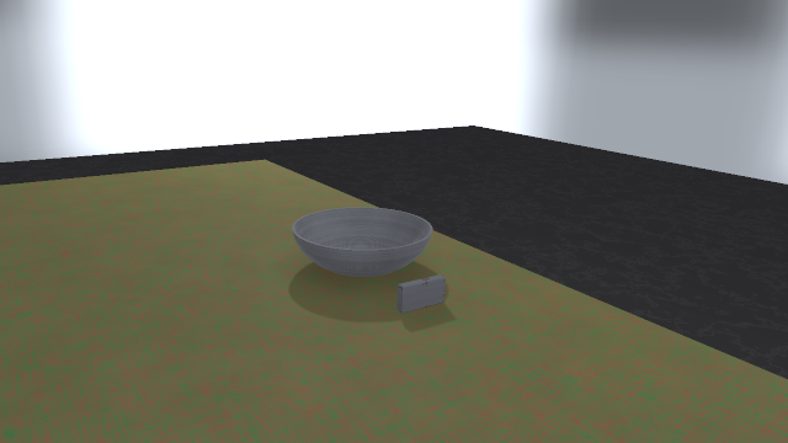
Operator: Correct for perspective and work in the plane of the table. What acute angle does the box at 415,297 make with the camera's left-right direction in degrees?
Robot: 33°
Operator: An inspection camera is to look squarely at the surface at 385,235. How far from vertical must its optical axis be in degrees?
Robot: 45°
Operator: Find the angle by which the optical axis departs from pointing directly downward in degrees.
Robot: 73°
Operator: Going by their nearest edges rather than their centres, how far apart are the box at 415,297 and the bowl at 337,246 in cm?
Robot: 4.3cm
